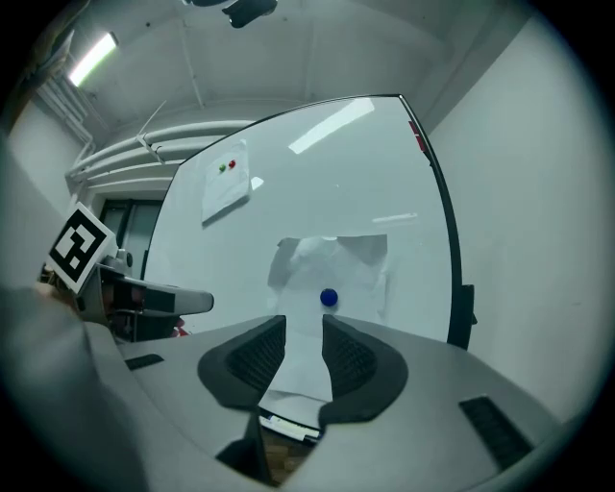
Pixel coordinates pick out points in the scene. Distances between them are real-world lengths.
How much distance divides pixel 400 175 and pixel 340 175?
122 millimetres

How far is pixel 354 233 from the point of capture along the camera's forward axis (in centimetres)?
24.8

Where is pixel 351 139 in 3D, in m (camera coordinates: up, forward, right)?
(0.254, 0.304, 0.108)

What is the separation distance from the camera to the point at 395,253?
21.7 centimetres

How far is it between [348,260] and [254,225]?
223 millimetres

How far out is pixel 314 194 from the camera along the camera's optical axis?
0.964 ft

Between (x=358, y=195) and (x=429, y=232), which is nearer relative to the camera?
(x=429, y=232)

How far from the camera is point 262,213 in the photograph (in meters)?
0.325

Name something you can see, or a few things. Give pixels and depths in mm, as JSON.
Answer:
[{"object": "sheet", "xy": [332, 264], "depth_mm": 243}]

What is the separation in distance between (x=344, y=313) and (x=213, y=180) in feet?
1.872

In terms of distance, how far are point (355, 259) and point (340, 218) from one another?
81mm

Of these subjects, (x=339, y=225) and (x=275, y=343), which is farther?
(x=339, y=225)

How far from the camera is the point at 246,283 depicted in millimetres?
291

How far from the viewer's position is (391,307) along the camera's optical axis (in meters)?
0.198

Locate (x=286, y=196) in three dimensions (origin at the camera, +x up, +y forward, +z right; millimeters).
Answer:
(105, 316, -46)

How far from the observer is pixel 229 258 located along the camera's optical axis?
32.6 centimetres

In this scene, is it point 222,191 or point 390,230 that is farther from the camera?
point 222,191

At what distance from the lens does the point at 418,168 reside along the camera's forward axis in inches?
9.31
